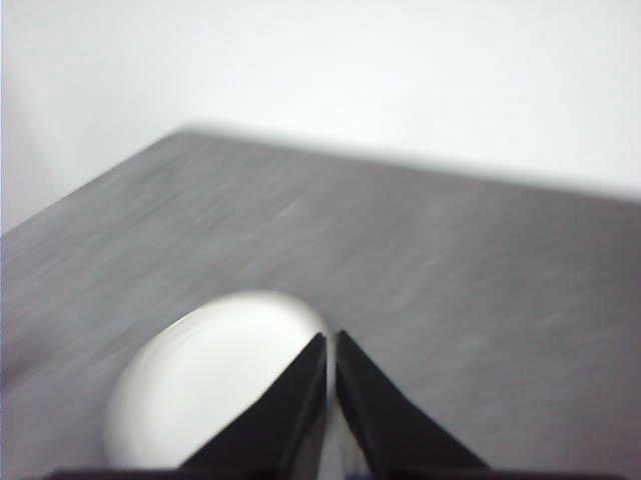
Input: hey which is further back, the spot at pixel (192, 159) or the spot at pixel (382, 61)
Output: the spot at pixel (192, 159)
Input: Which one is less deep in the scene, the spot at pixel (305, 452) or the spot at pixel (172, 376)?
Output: the spot at pixel (305, 452)
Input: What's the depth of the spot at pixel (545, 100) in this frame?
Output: roughly 615 mm
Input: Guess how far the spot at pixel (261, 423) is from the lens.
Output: roughly 78 mm
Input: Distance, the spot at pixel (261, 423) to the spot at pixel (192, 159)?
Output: roughly 889 mm
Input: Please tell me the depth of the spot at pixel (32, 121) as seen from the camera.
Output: roughly 1005 mm
